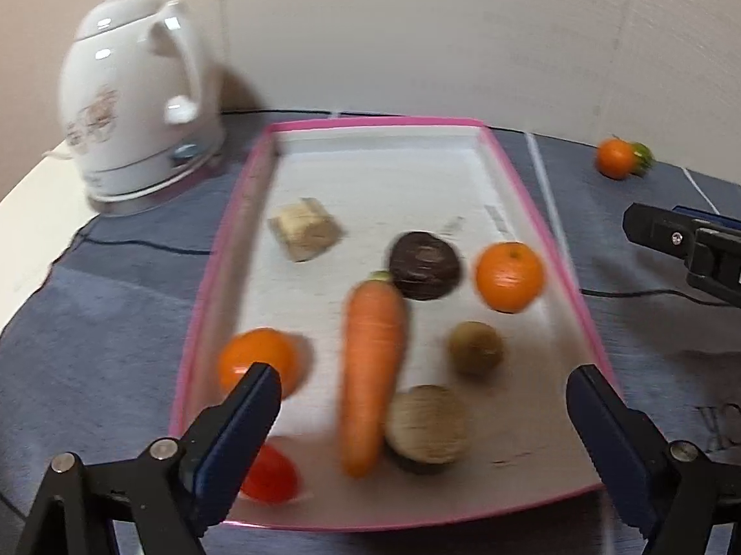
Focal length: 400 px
How much is the width of the small orange at pixel (x=510, y=273)? Answer in centimetres.
Answer: about 3.7cm
What's the z-distance of the pink-rimmed tray from the camera? Answer in centimetres.
Answer: about 30.5cm
From the pink-rimmed tray at pixel (x=388, y=177), how far is the small orange at pixel (x=510, y=273)? Answer in centimetres.
Answer: about 14.3cm
How far away does the small orange at pixel (x=510, y=273) sit from the point where this was shot? Answer in centimetres.
Answer: about 20.3cm
